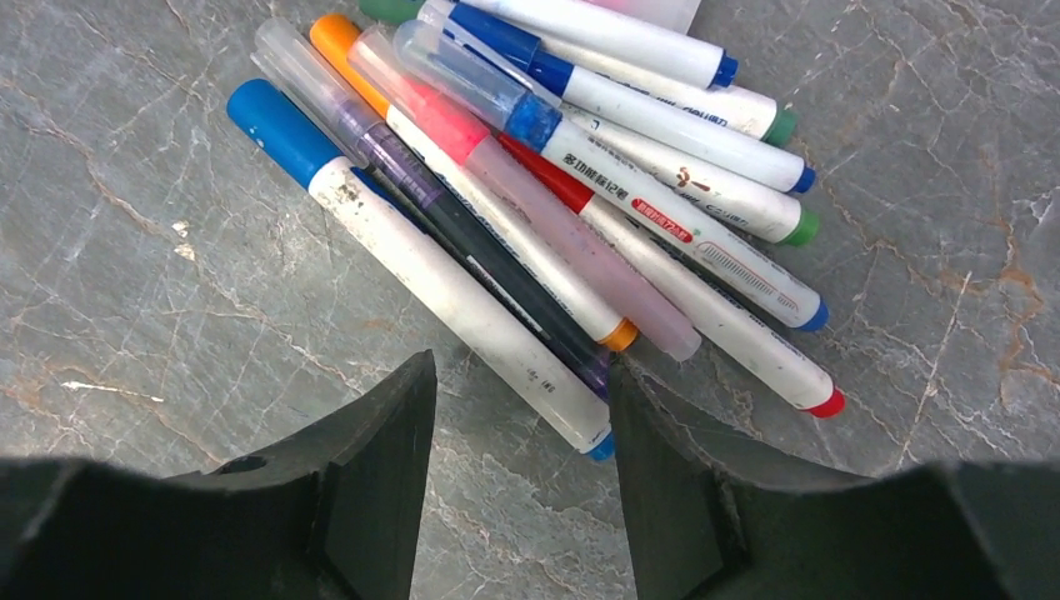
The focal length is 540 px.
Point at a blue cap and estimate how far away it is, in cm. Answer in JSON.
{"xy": [266, 115], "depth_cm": 14.6}
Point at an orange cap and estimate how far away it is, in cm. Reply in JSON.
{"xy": [333, 34], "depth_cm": 14.4}
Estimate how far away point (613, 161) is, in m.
0.137
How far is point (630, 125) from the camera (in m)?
0.138
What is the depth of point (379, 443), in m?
0.090
